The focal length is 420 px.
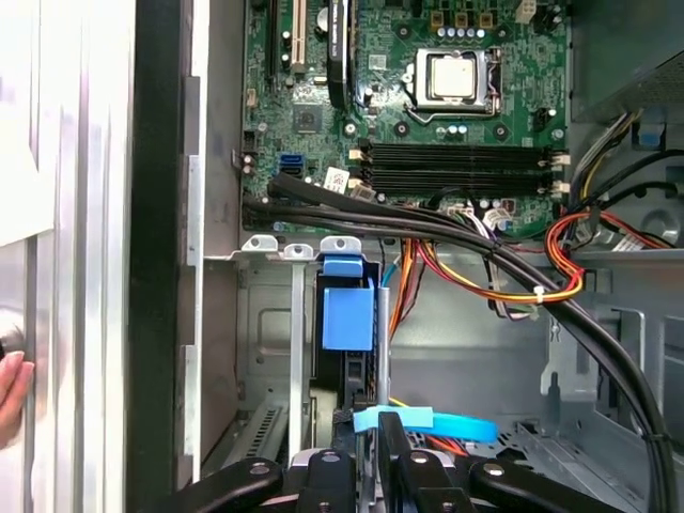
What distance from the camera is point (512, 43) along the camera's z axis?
0.321 meters

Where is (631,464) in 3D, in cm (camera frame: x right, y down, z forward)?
(16.9, 11.9, 24.5)

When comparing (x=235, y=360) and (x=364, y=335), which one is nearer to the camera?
(x=364, y=335)

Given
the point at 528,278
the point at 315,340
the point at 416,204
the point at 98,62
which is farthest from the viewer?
the point at 98,62

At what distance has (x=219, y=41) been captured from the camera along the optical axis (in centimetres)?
27.0

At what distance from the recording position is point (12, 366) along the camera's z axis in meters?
0.321

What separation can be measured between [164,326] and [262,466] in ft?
0.259

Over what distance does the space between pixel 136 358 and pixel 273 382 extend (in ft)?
0.592

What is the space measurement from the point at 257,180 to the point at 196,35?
153 millimetres

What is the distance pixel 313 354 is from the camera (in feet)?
0.601

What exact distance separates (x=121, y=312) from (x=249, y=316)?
105mm

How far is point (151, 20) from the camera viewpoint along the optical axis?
0.162 m

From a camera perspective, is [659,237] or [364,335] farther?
[659,237]

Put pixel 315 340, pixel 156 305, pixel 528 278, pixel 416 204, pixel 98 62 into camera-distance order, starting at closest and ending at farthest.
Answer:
pixel 156 305
pixel 315 340
pixel 528 278
pixel 416 204
pixel 98 62

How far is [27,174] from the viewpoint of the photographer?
0.337 m

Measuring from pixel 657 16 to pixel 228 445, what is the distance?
0.359 m

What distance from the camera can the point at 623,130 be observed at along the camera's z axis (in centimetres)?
30.5

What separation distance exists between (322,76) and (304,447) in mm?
261

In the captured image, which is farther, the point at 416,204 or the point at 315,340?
the point at 416,204

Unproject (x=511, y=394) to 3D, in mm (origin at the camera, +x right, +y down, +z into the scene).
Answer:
(135, 106, 335)

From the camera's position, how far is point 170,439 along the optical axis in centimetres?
16.2

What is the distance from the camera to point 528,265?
0.822ft

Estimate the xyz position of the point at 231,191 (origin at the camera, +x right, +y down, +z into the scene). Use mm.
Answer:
(-79, -50, 300)
